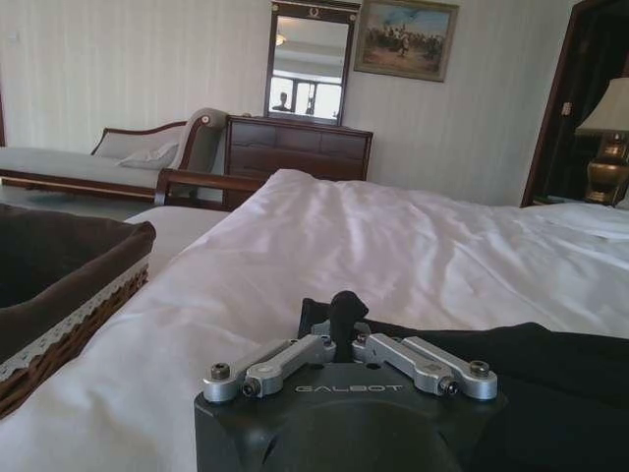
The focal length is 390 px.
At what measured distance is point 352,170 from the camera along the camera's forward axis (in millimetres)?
3123

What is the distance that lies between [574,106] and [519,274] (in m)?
3.396

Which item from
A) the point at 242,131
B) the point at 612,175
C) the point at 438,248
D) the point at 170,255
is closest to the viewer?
the point at 438,248

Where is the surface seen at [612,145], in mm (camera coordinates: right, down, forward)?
(1777, -581, 2307)

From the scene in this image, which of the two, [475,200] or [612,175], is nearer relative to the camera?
[612,175]

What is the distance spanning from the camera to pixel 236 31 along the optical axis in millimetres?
3288

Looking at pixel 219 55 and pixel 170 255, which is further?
pixel 219 55

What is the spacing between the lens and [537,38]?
329.3 cm

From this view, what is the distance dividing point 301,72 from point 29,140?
2514 millimetres

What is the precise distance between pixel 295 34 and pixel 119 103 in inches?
65.36

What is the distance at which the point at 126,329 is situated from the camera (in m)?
0.294

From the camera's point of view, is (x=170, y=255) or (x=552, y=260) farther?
(x=170, y=255)

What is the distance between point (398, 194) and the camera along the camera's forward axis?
4.832ft

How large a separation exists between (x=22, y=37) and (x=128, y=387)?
424.5 centimetres

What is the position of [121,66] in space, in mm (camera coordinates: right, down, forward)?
(-1687, -1524, 3346)

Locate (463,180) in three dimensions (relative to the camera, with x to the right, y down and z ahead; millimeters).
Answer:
(1372, -572, 3609)

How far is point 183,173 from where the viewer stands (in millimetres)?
1676

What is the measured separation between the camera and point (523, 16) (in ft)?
10.663

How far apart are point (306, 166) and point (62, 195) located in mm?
2225

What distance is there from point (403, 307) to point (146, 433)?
33.7 cm

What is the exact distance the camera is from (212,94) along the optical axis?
3.420 meters

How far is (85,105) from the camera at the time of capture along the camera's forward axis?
3.415 meters

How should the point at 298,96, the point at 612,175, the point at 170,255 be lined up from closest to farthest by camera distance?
the point at 170,255, the point at 612,175, the point at 298,96
